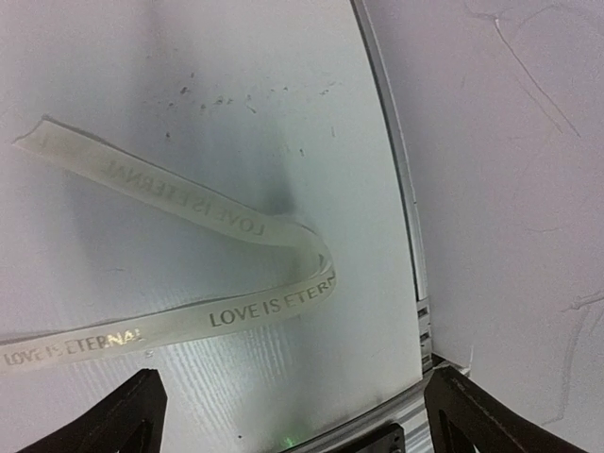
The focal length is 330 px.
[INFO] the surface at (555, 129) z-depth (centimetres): 15.1
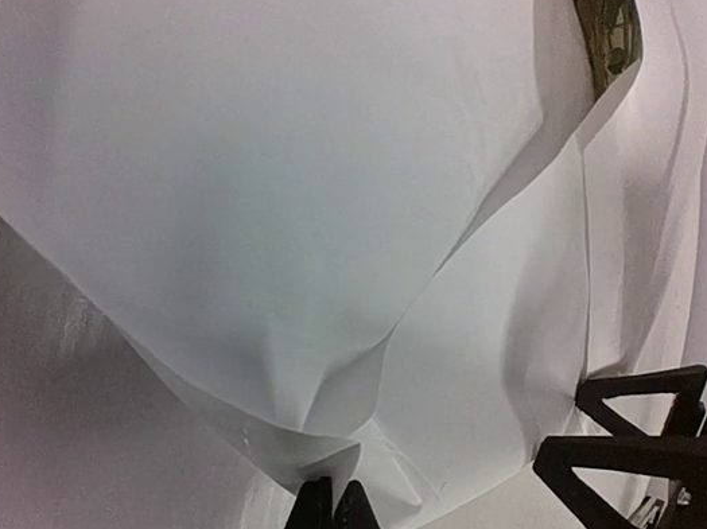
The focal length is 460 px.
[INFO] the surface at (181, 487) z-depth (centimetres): 9.4
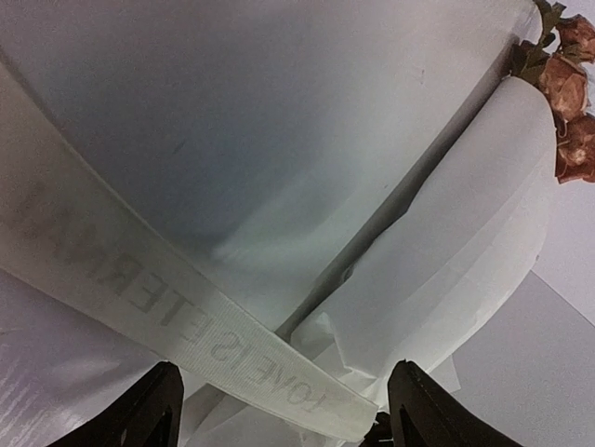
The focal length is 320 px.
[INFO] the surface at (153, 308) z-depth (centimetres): 6.9
